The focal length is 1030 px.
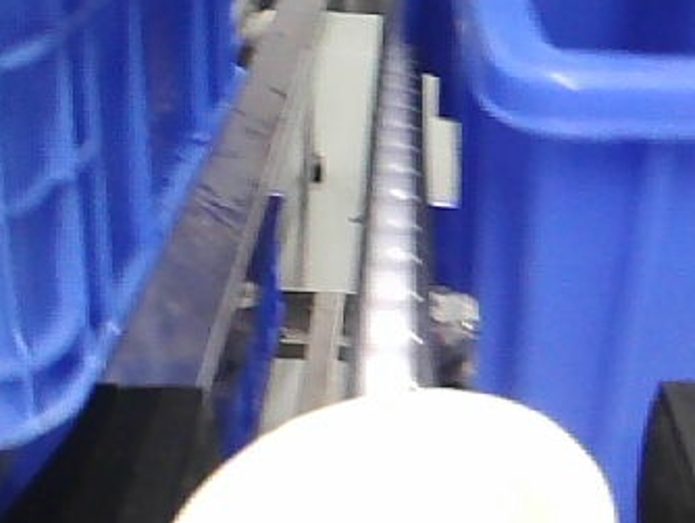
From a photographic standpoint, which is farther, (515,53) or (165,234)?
(165,234)

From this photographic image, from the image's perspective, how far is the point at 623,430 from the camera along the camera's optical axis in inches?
12.70

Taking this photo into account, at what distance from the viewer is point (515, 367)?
1.038 feet

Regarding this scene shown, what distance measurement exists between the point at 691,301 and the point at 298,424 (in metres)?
0.215

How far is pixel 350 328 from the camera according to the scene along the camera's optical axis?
0.477m

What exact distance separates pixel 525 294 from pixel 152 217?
229mm

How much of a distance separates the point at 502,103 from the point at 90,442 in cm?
17.4

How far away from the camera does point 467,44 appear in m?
0.287

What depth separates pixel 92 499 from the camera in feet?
0.313

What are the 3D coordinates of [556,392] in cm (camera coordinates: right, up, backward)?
(6.5, -4.1, -32.2)

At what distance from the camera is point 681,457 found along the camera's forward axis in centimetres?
9.9

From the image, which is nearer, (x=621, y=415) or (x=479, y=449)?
(x=479, y=449)

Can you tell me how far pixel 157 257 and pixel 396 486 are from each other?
37.9 cm

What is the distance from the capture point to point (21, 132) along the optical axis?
1.114 ft

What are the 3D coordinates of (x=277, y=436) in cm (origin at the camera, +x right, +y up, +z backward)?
(-0.7, -1.8, -10.9)

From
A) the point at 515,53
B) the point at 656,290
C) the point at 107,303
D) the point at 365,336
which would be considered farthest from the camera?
the point at 365,336

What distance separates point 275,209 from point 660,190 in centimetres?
29.6

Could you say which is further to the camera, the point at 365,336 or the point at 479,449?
the point at 365,336

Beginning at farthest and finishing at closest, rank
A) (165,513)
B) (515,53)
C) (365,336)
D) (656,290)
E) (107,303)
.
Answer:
1. (365,336)
2. (107,303)
3. (656,290)
4. (515,53)
5. (165,513)

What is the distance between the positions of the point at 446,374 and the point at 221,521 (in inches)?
14.82

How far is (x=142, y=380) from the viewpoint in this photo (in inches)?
15.69

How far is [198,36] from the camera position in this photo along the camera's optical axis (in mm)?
572

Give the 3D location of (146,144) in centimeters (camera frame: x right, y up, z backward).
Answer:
(-8.9, 5.2, -46.4)
